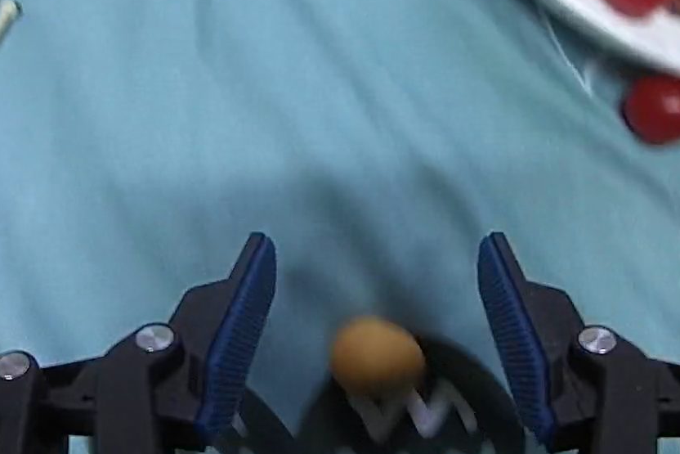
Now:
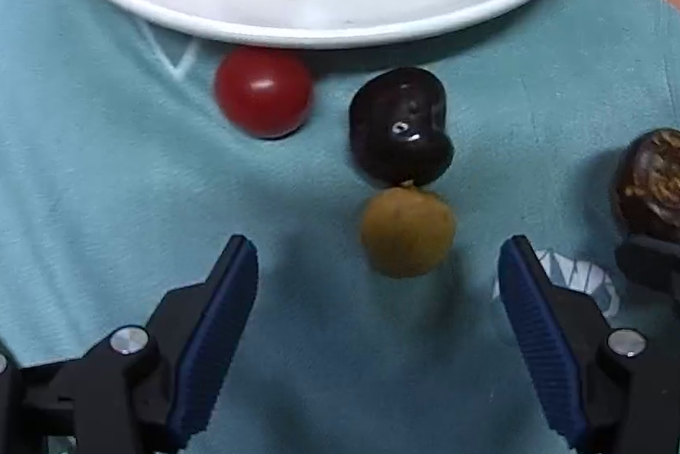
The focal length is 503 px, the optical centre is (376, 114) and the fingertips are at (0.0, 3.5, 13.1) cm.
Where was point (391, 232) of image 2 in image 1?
out of view
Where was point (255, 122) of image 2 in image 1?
[657, 135]
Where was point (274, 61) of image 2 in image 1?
[677, 90]
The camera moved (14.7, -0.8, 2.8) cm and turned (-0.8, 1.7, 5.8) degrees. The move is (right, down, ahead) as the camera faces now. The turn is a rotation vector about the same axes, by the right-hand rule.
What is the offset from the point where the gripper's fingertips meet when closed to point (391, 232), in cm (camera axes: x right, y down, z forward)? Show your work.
Match in image 1: out of view, so can't triangulate
Estimated depth ≈ 13.4 cm
Right of the camera = (x − centre x) × depth ÷ focal length = (391 − 376) × 13.4 ÷ 503 = 0.4 cm
Down from the camera = (y − centre y) × depth ÷ focal length = (232 − 114) × 13.4 ÷ 503 = 3.1 cm
From the fingertips = (right, down, depth) − fingertips = (0.4, 3.1, 13.4) − (0.0, 3.5, 13.1) = (0.4, -0.4, 0.3) cm
Between the fingers? yes
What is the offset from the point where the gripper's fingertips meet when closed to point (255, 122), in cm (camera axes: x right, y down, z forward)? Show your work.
Match in image 1: (657, 135)
Lens distortion: too large to triangulate
Estimated depth ≈ 15.1 cm
Right of the camera = (x − centre x) × depth ÷ focal length = (255 − 376) × 15.1 ÷ 503 = -3.6 cm
Down from the camera = (y − centre y) × depth ÷ focal length = (122 − 114) × 15.1 ÷ 503 = 0.2 cm
From the fingertips = (right, down, depth) − fingertips = (-3.6, 0.2, 15.1) − (0.0, 3.5, 13.1) = (-3.6, -3.3, 2.0) cm
Between the fingers? no
